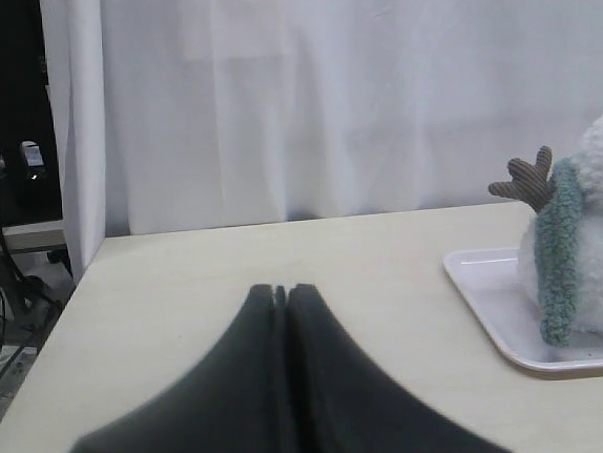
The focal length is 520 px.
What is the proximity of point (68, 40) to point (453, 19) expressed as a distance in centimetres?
39.5

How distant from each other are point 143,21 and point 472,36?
0.349m

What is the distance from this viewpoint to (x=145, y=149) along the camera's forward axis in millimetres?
582

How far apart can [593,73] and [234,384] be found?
65.5 cm

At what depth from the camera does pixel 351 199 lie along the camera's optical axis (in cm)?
63.5

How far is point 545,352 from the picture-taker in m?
0.397

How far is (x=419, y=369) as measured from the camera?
39.0 centimetres

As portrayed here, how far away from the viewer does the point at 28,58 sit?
2.080 ft

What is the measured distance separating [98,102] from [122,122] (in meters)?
0.037

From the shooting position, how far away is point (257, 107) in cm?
57.3

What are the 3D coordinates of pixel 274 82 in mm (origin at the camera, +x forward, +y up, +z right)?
(562, 158, -29)

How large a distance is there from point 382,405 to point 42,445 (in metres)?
0.348

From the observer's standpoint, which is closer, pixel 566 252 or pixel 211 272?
pixel 566 252

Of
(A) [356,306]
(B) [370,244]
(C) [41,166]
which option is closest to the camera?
(A) [356,306]

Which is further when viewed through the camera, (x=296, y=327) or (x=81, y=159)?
(x=81, y=159)

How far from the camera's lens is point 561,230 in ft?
1.211

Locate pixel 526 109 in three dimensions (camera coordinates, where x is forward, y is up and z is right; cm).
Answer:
(60.9, 13.6, 26.3)

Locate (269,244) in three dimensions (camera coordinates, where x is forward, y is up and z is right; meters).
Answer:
(0.584, -0.020, -0.036)

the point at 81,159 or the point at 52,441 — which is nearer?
the point at 52,441

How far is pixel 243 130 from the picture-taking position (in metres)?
0.583

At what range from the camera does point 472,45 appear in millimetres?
568

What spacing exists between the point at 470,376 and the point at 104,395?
10.40 inches

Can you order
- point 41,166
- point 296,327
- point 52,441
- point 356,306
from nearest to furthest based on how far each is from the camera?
point 296,327, point 52,441, point 356,306, point 41,166
